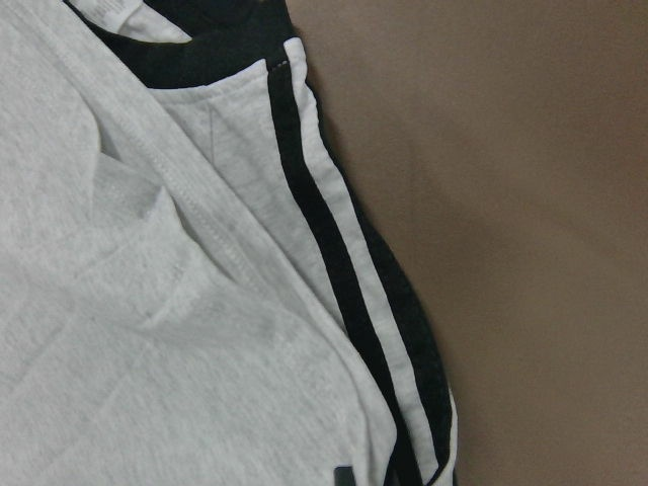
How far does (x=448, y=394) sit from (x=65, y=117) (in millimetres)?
210

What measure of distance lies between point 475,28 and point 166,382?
0.653ft

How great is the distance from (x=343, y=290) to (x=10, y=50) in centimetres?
19.4

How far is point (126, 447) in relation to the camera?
0.219 metres

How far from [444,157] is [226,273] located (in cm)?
10.4

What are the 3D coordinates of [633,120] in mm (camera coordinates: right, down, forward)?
(114, -45, 173)

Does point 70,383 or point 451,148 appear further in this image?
point 70,383

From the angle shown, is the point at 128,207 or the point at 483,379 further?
the point at 128,207

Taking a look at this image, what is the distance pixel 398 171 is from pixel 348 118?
3.0 centimetres

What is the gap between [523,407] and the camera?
187mm

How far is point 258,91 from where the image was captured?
0.199 metres

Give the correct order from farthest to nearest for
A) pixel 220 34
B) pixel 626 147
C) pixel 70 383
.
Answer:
pixel 70 383
pixel 220 34
pixel 626 147

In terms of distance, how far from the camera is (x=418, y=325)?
0.191 metres

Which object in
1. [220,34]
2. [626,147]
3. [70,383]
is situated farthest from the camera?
[70,383]

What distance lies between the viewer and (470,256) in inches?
7.38

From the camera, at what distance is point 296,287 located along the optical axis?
0.654 feet

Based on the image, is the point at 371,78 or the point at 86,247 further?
the point at 86,247

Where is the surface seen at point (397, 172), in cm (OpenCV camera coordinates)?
(2.9, -2.8, 19.1)

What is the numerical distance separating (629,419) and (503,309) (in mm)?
63

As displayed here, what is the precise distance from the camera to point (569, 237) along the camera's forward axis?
180 mm

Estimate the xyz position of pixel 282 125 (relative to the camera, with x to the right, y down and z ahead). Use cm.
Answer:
(-1.8, -4.9, 19.7)

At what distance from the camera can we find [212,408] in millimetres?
209

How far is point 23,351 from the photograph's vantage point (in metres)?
0.228
